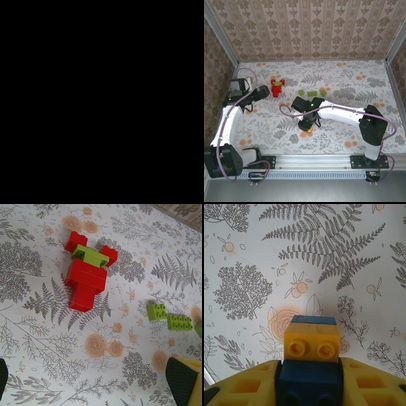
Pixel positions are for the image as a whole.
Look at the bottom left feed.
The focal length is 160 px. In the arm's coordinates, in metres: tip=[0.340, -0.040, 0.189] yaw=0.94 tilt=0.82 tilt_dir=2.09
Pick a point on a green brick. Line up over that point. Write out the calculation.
Green brick: pixel (90, 256)
Spot straight below the gripper: (40, 357)
Error right in the picture ~ 0.069 m
Error up in the picture ~ 0.167 m
Picture right, in the arm's axes = (cos(yaw), sin(yaw)) = (cos(0.94), sin(0.94)) = (0.590, 0.808)
Picture up, in the arm's axes = (-sin(yaw), cos(yaw)) = (-0.808, 0.590)
Move = error right * picture right + error up * picture up = 0.069 * (0.590, 0.808) + 0.167 * (-0.808, 0.590) = (-0.094, 0.154) m
New position = tip + move = (0.340, -0.040) + (-0.094, 0.154) = (0.246, 0.114) m
Distance to move = sqrt((-0.094)**2 + 0.154**2) = 0.180 m
Lined up before the move (within 0.02 m)? 0.180 >= 0.02, so no
